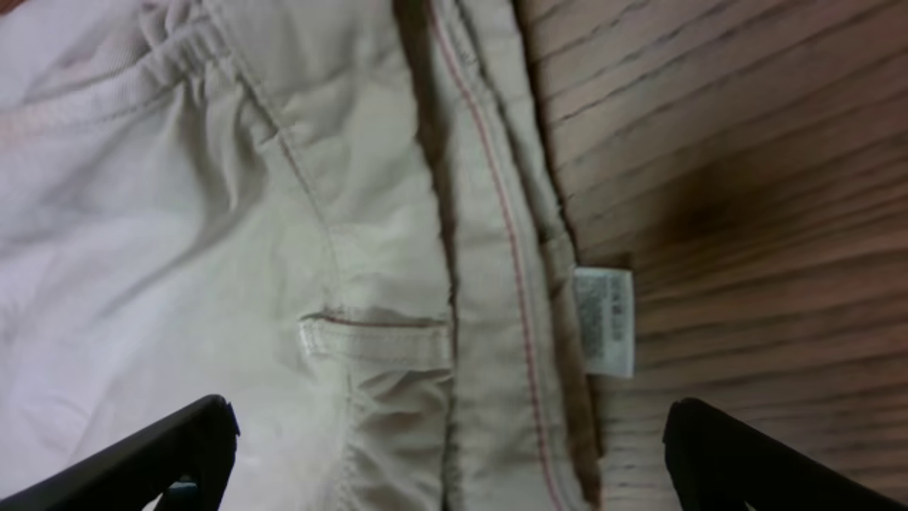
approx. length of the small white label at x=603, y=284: 0.035 m
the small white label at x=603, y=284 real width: 0.016 m
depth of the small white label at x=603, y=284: 0.142 m
